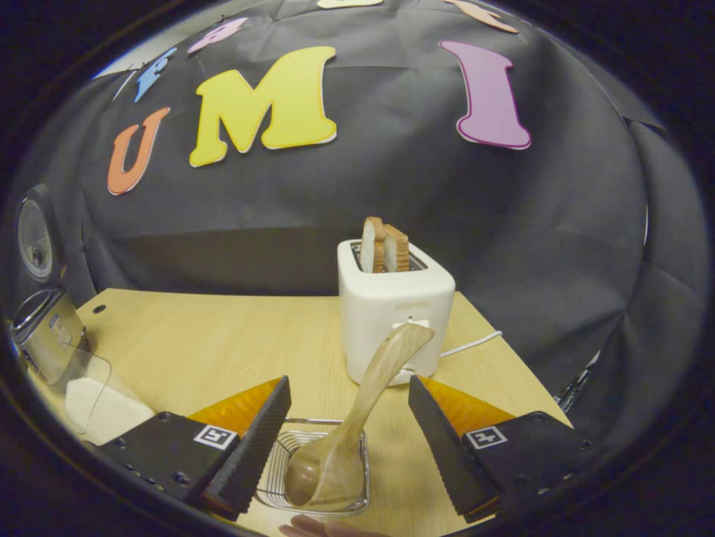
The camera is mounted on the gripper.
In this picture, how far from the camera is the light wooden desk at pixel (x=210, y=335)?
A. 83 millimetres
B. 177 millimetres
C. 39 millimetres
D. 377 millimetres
D.
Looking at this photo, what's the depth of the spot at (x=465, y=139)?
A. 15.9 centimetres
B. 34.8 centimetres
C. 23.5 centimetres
B.
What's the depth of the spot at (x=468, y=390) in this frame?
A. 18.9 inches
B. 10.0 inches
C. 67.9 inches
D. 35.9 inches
B.
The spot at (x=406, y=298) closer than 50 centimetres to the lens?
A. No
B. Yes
B.
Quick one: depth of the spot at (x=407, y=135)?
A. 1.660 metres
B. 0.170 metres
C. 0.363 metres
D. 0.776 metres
C.
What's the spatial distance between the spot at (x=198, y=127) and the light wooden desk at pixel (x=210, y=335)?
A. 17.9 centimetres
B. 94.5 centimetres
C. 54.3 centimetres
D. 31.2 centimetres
C.
